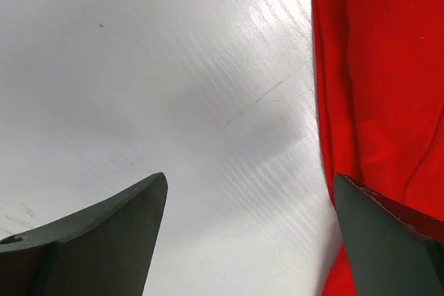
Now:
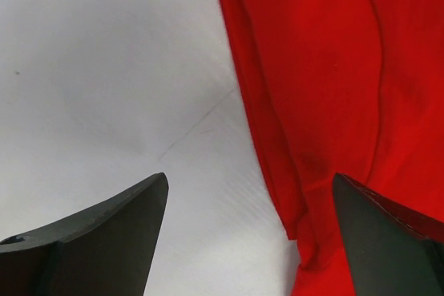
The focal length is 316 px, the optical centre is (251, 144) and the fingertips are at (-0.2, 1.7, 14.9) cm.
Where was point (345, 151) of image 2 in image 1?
[409, 124]
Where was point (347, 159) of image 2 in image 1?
[411, 131]
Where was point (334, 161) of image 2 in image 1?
[398, 133]
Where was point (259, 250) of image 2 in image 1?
[303, 227]
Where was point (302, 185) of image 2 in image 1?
[361, 158]
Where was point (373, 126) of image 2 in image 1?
[439, 101]
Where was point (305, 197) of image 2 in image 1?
[363, 171]
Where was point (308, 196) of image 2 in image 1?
[365, 169]
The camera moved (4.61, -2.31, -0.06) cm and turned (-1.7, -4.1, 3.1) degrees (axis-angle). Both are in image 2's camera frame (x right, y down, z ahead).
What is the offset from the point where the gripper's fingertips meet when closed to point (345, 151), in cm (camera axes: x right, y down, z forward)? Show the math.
Match in image 1: (409, 124)
Lens distortion: small
Corrected for the turn = (409, 124) rotated by (1.7, 4.1, -3.1) degrees = (437, 104)
Disparity in x = 437 − 345 = 92 px
Pixels from centre = 437 − 251 = 186 px
Depth = (focal length × move right − pixels from centre × move ahead) / disparity = (316 × 4.61 − 186 × (-0.06)) / 92 = (1456.76 − (-11.16)) / 92 = 1467.92 / 92 = 16.0 cm
Right of the camera = (x − centre x) × depth / focal length = (345 − 251) × 16.0 / 316 = 4.8 cm
Down from the camera = (y − centre y) × depth / focal length = (151 − 144) × 16.0 / 316 = 0.4 cm
From the fingertips = (right, down, depth) − fingertips = (4.8, 0.4, 16.0) − (-0.2, 1.7, 14.9) = (5.0, -1.3, 1.1) cm
Between the fingers? no
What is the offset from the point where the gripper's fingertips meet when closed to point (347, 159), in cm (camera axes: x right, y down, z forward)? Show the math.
Match in image 1: (411, 131)
Lens distortion: small
Corrected for the turn = (411, 131) rotated by (1.7, 4.1, -3.1) degrees = (440, 111)
Disparity in x = 440 − 347 = 93 px
Pixels from centre = 440 − 251 = 189 px
Depth = (focal length × move right − pixels from centre × move ahead) / disparity = (316 × 4.61 − 189 × (-0.06)) / 93 = (1456.76 − (-11.34)) / 93 = 1468.1 / 93 = 15.8 cm
Right of the camera = (x − centre x) × depth / focal length = (347 − 251) × 15.8 / 316 = 4.8 cm
Down from the camera = (y − centre y) × depth / focal length = (159 − 144) × 15.8 / 316 = 0.8 cm
From the fingertips = (right, down, depth) − fingertips = (4.8, 0.8, 15.8) − (-0.2, 1.7, 14.9) = (5.0, -0.9, 0.9) cm
Between the fingers? maybe
